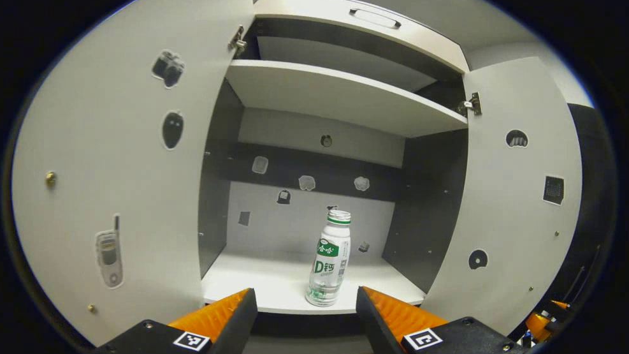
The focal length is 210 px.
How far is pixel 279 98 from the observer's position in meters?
0.45

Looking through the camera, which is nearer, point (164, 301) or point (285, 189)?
point (164, 301)

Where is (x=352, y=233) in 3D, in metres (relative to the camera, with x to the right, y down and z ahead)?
(0.119, 0.193, 0.595)

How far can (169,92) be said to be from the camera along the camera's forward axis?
132 millimetres

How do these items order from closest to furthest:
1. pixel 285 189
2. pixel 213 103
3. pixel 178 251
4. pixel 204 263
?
1. pixel 178 251
2. pixel 213 103
3. pixel 204 263
4. pixel 285 189

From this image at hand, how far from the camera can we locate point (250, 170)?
1.776ft

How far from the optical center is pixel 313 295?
0.30 meters

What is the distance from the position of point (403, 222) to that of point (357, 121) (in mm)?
353

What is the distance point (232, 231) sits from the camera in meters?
0.53

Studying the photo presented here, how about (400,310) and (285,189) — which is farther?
(285,189)

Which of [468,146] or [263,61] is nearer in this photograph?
[263,61]

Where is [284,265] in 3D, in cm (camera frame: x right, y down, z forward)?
(-7.5, 25.2, 46.4)

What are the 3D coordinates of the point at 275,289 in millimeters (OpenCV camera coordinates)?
(-77, 251, 342)

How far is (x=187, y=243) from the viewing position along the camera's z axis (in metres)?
0.21

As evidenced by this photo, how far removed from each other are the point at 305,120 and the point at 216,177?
31.1 centimetres

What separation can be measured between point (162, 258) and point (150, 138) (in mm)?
131

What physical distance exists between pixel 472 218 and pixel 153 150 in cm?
47.4

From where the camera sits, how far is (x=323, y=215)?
580mm

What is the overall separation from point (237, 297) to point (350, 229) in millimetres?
520

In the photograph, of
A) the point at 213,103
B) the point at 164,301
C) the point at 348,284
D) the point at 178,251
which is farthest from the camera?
the point at 348,284

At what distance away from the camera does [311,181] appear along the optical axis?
573 millimetres

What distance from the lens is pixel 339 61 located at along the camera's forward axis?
471 millimetres

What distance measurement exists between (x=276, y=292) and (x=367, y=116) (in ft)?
1.64
